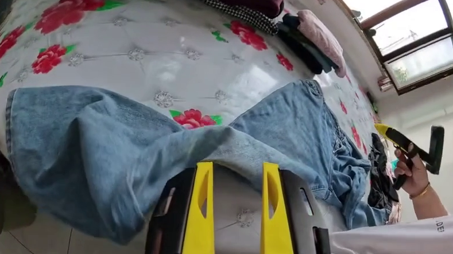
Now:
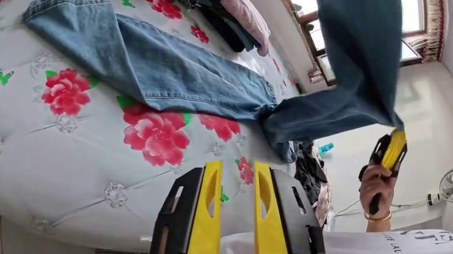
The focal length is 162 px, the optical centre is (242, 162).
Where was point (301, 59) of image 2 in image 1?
[368, 67]
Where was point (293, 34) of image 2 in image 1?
[358, 41]
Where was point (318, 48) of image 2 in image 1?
[383, 53]
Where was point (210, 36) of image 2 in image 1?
[293, 62]
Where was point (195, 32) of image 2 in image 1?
[281, 61]
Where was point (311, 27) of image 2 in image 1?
[373, 32]
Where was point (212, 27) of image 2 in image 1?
[292, 52]
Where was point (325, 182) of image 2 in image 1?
[396, 201]
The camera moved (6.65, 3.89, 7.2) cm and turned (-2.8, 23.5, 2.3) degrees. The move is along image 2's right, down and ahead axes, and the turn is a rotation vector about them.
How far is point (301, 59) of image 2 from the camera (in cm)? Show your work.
Match in image 1: (368, 67)
Lens distortion: too large to triangulate
Depth ≈ 178.9 cm
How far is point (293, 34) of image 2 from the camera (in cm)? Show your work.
Match in image 1: (358, 41)
Lens distortion: too large to triangulate
Depth ≈ 147.0 cm
